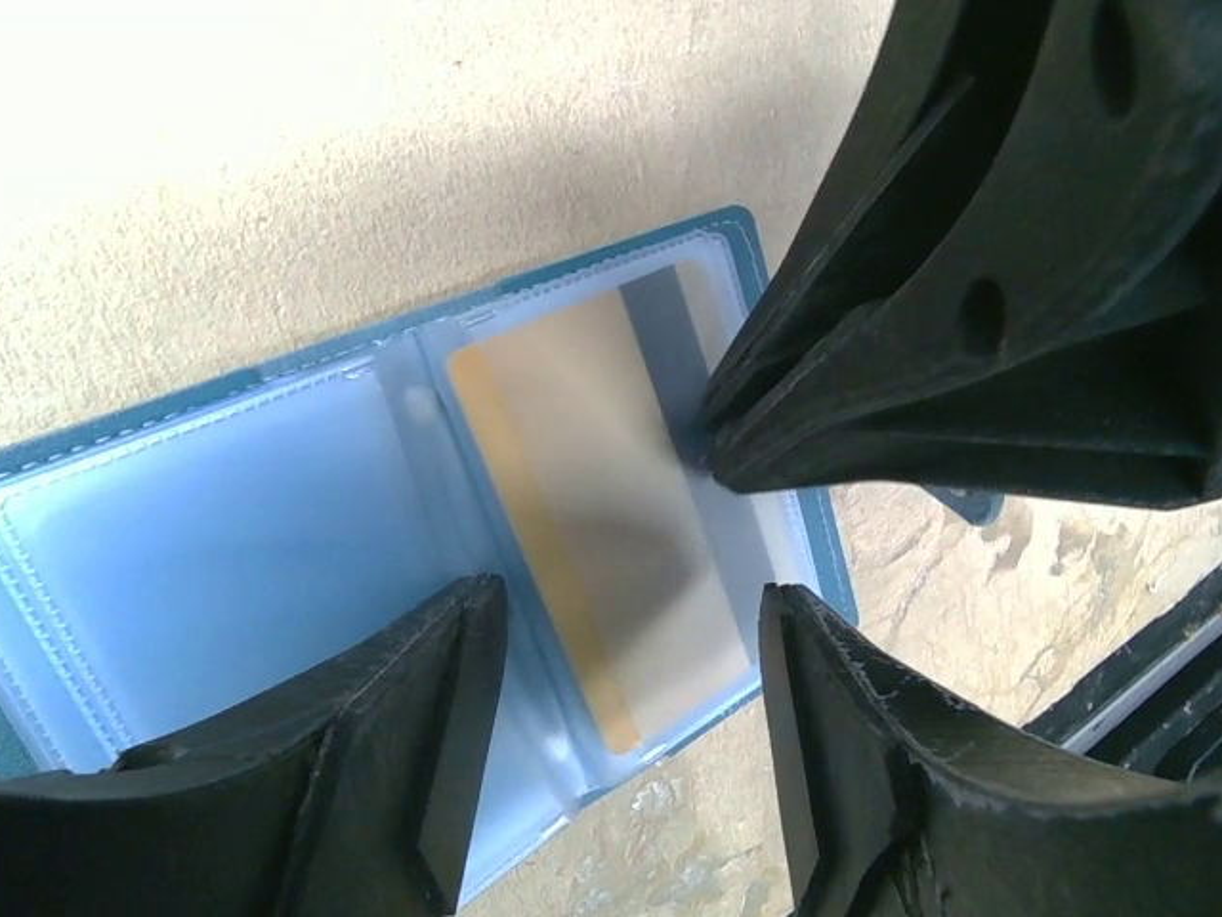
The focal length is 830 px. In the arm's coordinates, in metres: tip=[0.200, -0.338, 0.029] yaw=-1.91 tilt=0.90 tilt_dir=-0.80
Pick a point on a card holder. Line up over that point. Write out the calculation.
Card holder: at (157, 572)
Going straight down, the gripper lands at: (590, 580)
Error right in the picture ~ -0.073 m
Error up in the picture ~ 0.008 m
Picture right, in the arm's axes = (cos(yaw), sin(yaw)) = (cos(-1.91), sin(-1.91)) = (-0.333, -0.943)
Picture up, in the arm's axes = (-sin(yaw), cos(yaw)) = (0.943, -0.333)
Move = error right * picture right + error up * picture up = -0.073 * (-0.333, -0.943) + 0.008 * (0.943, -0.333) = (0.032, 0.066) m
Goal = tip + move = (0.200, -0.338) + (0.032, 0.066) = (0.232, -0.272) m
Length of the move = sqrt(0.032**2 + 0.066**2) = 0.073 m
Lined up already (within 0.02 m)? 0.073 >= 0.02, so no
